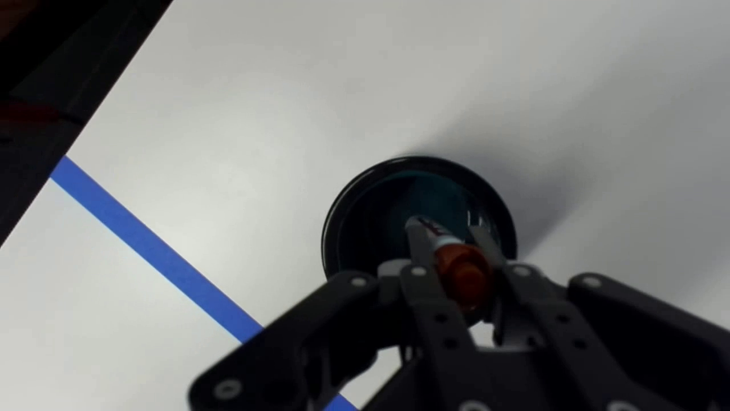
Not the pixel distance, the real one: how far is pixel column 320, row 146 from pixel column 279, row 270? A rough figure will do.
10 cm
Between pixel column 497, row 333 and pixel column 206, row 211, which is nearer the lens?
pixel column 497, row 333
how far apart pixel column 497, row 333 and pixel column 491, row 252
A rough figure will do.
3 cm
